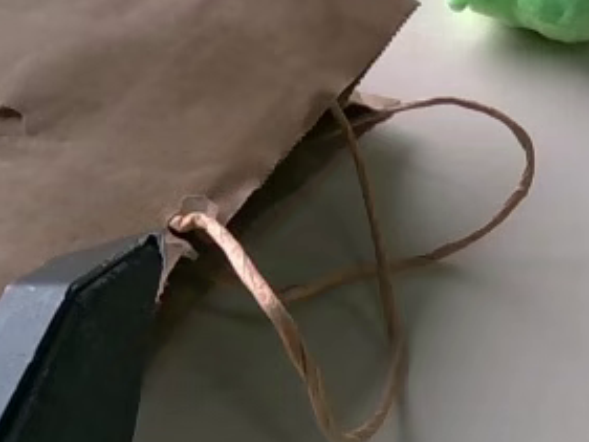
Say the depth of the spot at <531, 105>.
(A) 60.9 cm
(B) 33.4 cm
(B) 33.4 cm
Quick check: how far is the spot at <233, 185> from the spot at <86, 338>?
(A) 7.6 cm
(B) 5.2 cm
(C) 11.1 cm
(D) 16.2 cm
(D) 16.2 cm
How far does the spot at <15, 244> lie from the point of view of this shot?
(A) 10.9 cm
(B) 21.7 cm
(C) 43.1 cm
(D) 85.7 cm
(B) 21.7 cm
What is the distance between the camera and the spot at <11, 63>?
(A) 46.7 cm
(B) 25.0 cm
(B) 25.0 cm
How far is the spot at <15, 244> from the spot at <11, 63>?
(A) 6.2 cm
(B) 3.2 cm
(A) 6.2 cm
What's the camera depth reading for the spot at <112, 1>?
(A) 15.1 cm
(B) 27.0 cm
(B) 27.0 cm
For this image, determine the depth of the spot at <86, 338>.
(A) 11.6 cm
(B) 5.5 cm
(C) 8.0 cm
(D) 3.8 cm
(C) 8.0 cm
